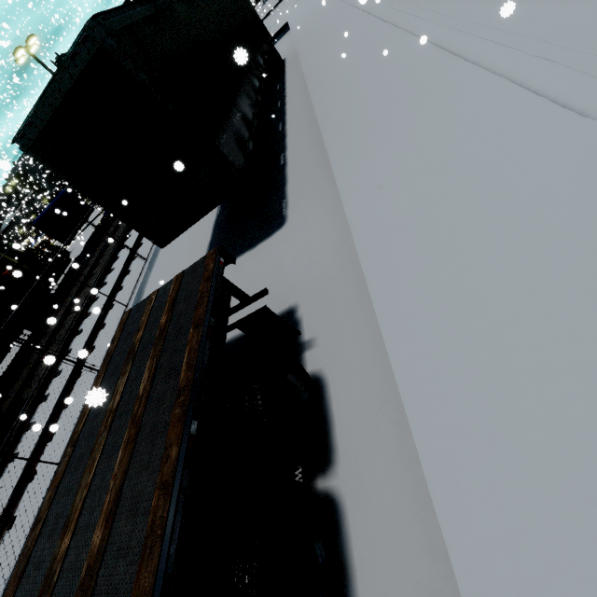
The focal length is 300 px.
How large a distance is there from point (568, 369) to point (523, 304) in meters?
0.56

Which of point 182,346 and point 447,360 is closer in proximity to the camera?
point 447,360

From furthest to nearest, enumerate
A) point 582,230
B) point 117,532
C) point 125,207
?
point 125,207 → point 582,230 → point 117,532

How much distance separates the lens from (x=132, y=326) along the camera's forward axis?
4039mm

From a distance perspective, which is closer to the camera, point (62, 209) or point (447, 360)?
point (447, 360)

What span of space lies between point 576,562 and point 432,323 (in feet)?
5.38

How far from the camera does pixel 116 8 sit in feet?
14.4

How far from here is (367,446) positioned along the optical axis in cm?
294

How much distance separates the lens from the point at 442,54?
16.9 feet

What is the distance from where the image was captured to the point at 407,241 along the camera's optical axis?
3.40 meters

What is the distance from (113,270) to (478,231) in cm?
1294

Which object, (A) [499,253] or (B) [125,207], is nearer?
(A) [499,253]

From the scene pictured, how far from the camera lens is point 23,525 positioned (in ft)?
17.7

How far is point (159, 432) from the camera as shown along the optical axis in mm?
2404

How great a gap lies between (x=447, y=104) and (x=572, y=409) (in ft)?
14.0

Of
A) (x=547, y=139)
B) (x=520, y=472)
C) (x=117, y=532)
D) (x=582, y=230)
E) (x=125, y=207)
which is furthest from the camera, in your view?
(x=125, y=207)

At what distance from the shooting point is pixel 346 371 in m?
3.52

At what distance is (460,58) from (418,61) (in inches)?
42.7

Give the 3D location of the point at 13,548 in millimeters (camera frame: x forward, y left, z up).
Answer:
(5191, 4956, -4356)

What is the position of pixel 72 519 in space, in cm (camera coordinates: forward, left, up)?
(247, 188, -183)

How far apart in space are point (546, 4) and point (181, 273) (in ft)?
22.5

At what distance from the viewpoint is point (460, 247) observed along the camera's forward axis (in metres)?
2.94

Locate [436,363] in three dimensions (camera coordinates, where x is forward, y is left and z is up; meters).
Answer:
(2.50, -1.15, -0.54)
